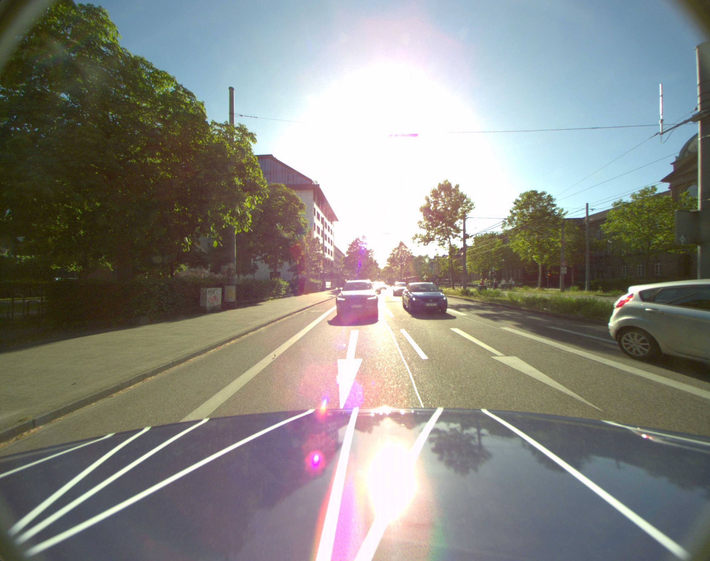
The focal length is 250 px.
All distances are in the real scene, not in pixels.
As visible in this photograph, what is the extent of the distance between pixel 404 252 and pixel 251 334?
2550 inches

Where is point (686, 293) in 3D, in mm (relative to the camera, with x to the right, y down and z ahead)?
(5305, 164, 4003)

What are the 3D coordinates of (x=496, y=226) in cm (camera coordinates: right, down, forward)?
(1299, -531, 2317)

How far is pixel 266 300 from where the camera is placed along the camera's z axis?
18.7 metres

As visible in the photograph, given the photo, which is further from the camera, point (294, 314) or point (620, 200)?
point (620, 200)

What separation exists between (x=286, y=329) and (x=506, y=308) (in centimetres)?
1100

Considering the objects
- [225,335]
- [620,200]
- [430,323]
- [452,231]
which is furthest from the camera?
[620,200]

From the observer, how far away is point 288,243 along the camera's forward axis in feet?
75.2

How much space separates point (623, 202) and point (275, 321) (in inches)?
1514

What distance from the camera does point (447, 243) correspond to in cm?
2513

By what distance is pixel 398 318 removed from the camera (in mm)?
11281

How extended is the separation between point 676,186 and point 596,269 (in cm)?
2332

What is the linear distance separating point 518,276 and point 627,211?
154 feet

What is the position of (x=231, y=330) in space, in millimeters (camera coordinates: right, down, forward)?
(-4299, 1614, 8562)

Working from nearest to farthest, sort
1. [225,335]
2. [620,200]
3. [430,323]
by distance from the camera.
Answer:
[225,335]
[430,323]
[620,200]

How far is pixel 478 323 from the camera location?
372 inches

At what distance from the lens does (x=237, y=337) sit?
7.53 metres

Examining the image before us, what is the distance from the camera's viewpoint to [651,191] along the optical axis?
85.0 ft

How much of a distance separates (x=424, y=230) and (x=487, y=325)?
17.6 m

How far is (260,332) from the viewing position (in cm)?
883

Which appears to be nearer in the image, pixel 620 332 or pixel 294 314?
pixel 620 332

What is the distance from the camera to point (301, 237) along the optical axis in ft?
84.4

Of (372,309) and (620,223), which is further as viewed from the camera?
(620,223)
